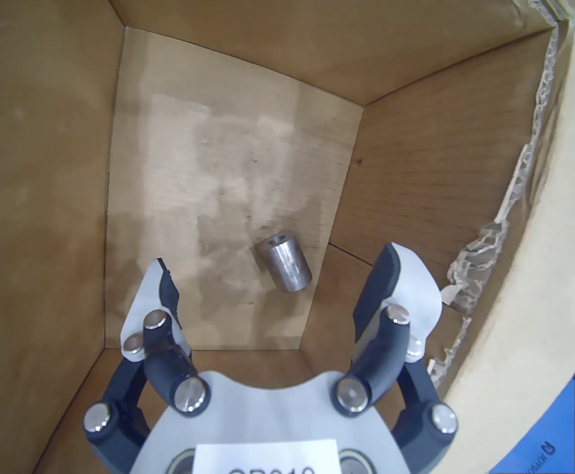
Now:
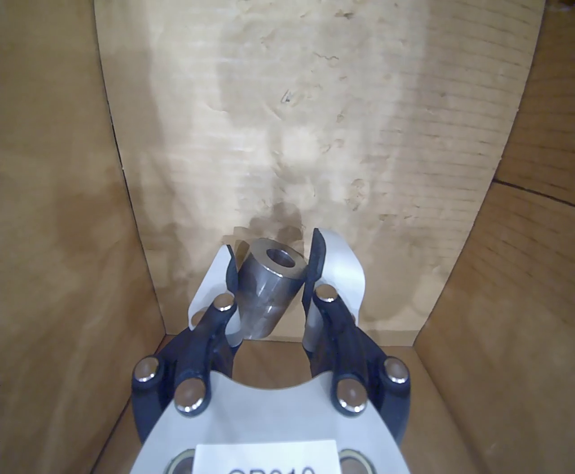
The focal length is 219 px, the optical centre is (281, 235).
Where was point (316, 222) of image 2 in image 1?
[229, 260]
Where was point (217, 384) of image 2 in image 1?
on the gripper
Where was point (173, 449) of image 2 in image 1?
on the gripper
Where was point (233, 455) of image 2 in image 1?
on the gripper
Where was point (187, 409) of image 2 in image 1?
on the gripper
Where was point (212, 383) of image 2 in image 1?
on the gripper
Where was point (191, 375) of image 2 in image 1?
on the gripper
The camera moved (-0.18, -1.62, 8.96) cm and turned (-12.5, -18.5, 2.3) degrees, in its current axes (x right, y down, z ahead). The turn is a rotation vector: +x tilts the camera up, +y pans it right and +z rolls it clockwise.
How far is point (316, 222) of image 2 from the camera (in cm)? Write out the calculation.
In image 1: (229, 260)
Lens distortion: small
With the camera's turn undone = (229, 260) rotated by (12.5, 18.5, -2.3) degrees = (301, 212)
Shift in x = 301 − 316 = -15 px
Pixels from centre = 301 − 281 = 20 px
Depth = (focal length × move right − pixels from centre × move ahead) / shift = (219 × (-0.18) − 20 × 8.96) / (-15) = (-39.42 − 179.2) / (-15) = -218.62 / (-15) = 14.6 cm
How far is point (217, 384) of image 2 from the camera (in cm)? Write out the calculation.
In image 1: it moves with the camera, so can't triangulate
Estimated depth ≈ 6.5 cm
